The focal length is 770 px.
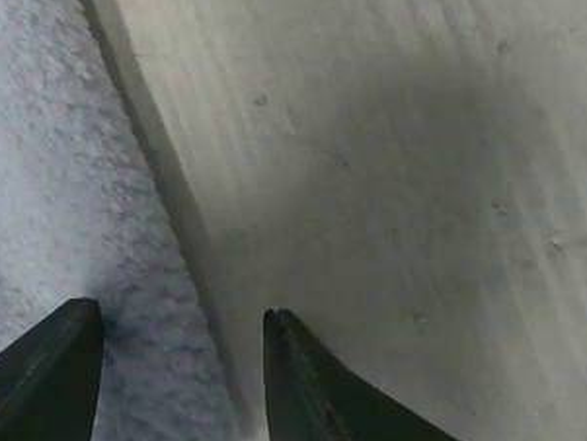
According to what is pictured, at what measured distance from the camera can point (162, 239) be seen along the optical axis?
5.89 inches

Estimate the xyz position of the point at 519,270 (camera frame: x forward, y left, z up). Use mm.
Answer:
(132, -37, -8)

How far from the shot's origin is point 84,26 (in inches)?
5.76

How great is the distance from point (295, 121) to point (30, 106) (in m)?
0.057

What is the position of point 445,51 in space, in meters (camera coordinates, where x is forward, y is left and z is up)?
(0.127, -0.024, 0.027)

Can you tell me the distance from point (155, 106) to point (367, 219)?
0.152ft

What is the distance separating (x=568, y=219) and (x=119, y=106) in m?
0.084

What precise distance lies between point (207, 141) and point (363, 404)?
6.6cm

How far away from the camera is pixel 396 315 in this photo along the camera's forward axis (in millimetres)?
142

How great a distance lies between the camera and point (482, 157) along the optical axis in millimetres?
129

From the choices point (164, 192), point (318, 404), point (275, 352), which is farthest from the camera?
point (164, 192)

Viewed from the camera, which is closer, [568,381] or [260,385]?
[568,381]

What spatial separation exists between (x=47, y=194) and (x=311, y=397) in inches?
3.38

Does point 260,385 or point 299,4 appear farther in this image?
point 260,385

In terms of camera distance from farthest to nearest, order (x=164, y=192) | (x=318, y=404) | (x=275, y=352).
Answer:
(x=164, y=192) → (x=275, y=352) → (x=318, y=404)

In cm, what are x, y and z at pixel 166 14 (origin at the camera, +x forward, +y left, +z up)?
(14.1, 2.4, 3.8)

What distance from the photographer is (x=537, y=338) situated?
0.134m

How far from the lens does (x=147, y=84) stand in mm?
147

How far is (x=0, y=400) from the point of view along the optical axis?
0.091m

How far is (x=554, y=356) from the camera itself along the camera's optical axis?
13.4cm

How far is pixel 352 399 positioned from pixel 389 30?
0.062 m

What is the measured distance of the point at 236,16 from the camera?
13.7 cm
